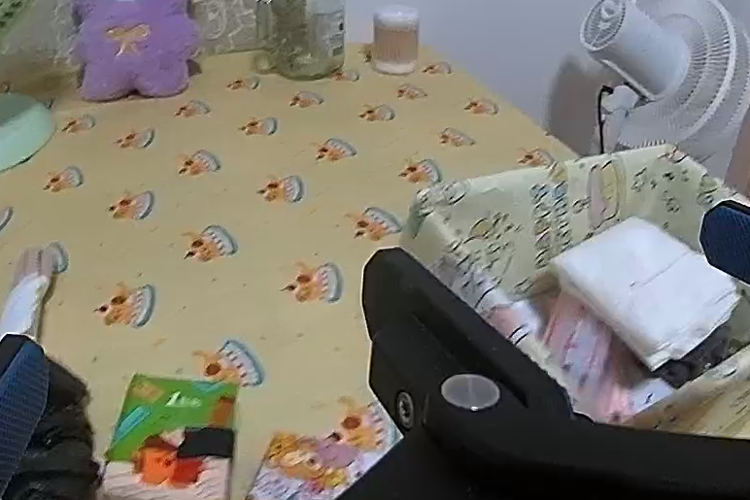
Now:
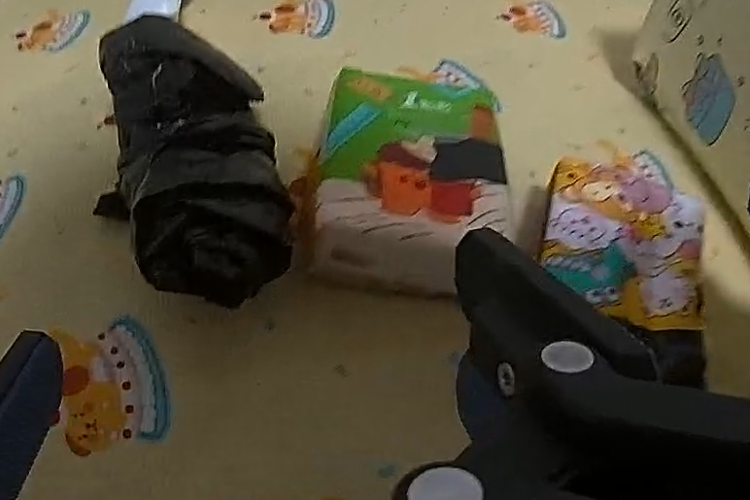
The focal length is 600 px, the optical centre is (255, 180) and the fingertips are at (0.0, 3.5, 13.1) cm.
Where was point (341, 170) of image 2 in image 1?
[119, 455]
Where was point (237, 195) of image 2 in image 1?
[54, 475]
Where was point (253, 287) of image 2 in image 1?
out of view
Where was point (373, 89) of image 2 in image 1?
[150, 392]
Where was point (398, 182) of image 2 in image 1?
[154, 462]
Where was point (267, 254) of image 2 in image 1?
out of view
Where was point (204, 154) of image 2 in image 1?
[36, 451]
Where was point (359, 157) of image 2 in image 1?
[132, 446]
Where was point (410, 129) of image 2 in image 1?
[169, 422]
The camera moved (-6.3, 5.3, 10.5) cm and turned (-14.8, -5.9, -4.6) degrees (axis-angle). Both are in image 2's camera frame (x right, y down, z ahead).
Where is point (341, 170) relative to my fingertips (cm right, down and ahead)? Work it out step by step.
Match in image 1: (119, 455)
Lens distortion: too large to triangulate
Estimated depth ≈ 16.0 cm
Right of the camera = (x - centre x) * depth / focal length = (341 - 255) * 16.0 / 600 = 2.3 cm
Down from the camera = (y - centre y) * depth / focal length = (170 - 180) * 16.0 / 600 = -0.3 cm
From the fingertips = (right, down, depth) - fingertips = (2.3, -0.3, 16.0) - (0.0, 3.5, 13.1) = (2.3, -3.8, 2.9) cm
Between the fingers? no
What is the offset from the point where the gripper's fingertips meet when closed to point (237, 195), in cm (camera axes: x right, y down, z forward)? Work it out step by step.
Match in image 1: (54, 475)
Lens distortion: too large to triangulate
Estimated depth ≈ 14.6 cm
Right of the camera = (x - centre x) * depth / focal length = (237 - 255) * 14.6 / 600 = -0.4 cm
Down from the camera = (y - centre y) * depth / focal length = (195 - 180) * 14.6 / 600 = 0.4 cm
From the fingertips = (right, down, depth) - fingertips = (-0.4, 0.4, 14.6) - (0.0, 3.5, 13.1) = (-0.4, -3.1, 1.5) cm
Between the fingers? no
